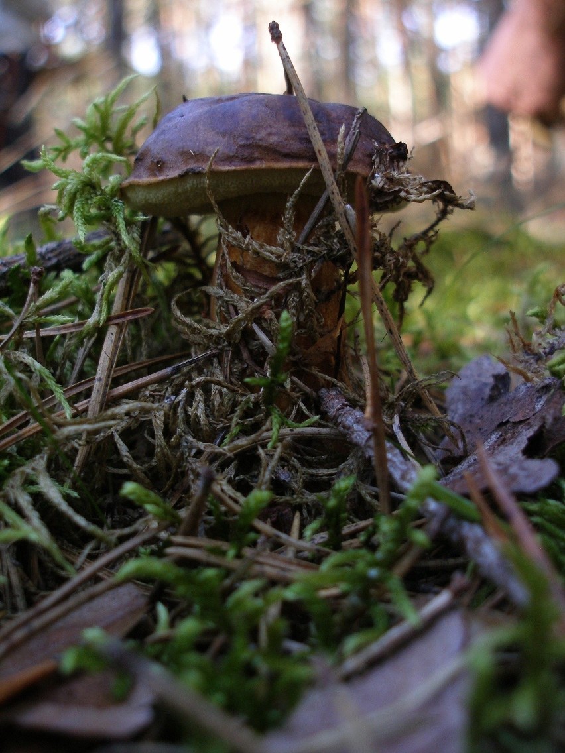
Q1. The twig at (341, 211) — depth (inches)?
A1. 6.4 inches

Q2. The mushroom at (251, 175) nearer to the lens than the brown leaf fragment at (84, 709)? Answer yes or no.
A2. no

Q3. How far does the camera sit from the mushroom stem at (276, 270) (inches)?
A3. 7.0 inches

